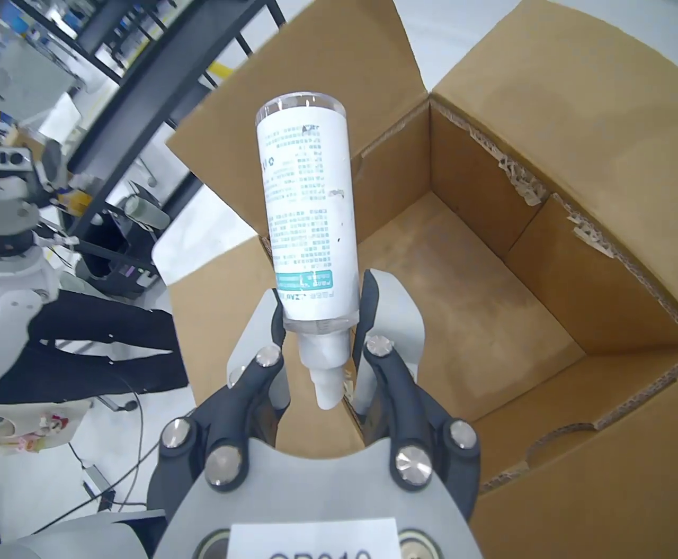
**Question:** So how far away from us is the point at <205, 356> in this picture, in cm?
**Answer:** about 25.5 cm

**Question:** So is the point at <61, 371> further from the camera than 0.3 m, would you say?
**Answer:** yes

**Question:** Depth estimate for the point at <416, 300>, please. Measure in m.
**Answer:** about 0.358 m

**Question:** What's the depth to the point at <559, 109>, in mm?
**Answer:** about 181 mm

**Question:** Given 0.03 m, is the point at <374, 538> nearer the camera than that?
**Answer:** no

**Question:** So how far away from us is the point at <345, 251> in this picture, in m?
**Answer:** about 0.106 m

